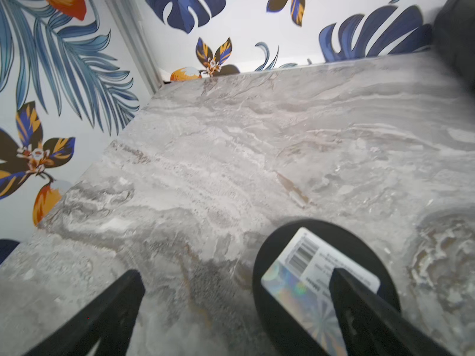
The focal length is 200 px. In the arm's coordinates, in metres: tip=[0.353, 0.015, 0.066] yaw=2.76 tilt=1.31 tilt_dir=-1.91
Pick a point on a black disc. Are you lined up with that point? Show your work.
Black disc: pixel (276, 246)
Spot straight below the gripper: (250, 317)
Gap right in the picture ≈ 0.022 m
Gap up in the picture ≈ 0.033 m
Picture right, in the arm's axes = (cos(yaw), sin(yaw)) = (cos(2.76), sin(2.76)) = (-0.928, 0.372)
Picture up, in the arm's axes = (-sin(yaw), cos(yaw)) = (-0.372, -0.928)
Move = gap right × picture right + gap up × picture up = 0.022 × (-0.928, 0.372) + 0.033 × (-0.372, -0.928) = (-0.033, -0.022) m
New position = tip + move = (0.353, 0.015) + (-0.033, -0.022) = (0.320, -0.007) m
Length of the move = √((-0.033)² + (-0.022)²) = 0.040 m
Lined up (within 0.02 m)? 0.040 ≥ 0.02, so no
